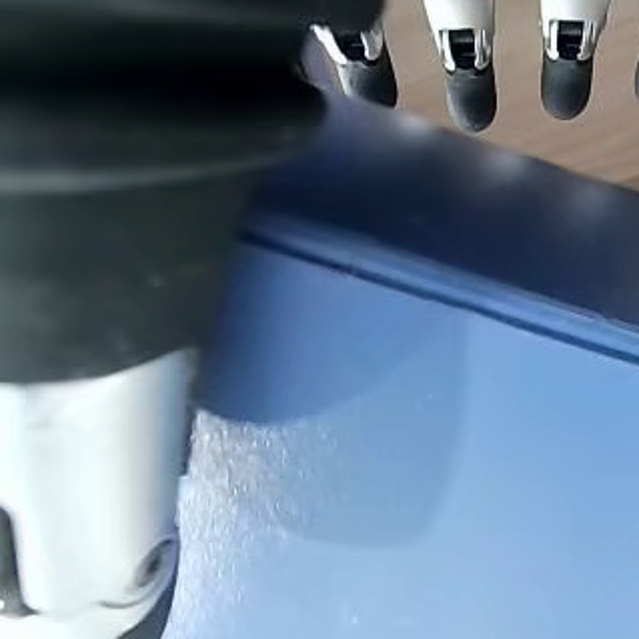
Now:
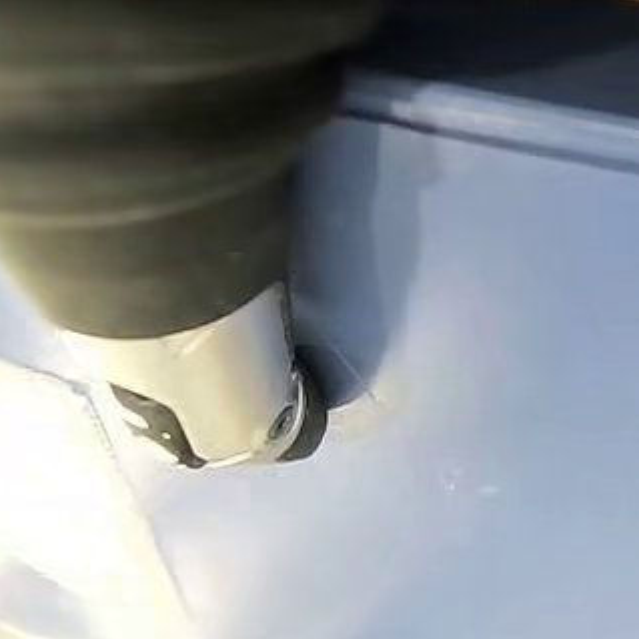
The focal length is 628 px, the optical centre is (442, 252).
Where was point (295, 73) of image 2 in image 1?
on the gripper
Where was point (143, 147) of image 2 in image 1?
on the gripper
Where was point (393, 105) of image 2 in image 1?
moved
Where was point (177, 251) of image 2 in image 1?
on the gripper
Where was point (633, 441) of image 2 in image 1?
out of view
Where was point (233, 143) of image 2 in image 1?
on the gripper
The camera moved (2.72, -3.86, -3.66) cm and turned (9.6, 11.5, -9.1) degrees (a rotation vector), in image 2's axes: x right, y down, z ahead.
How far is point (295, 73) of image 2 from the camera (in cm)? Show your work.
Match in image 1: it moves with the camera, so can't triangulate
Depth ≈ 7.2 cm
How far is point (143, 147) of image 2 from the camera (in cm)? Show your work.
Match in image 1: it moves with the camera, so can't triangulate
Depth ≈ 6.6 cm
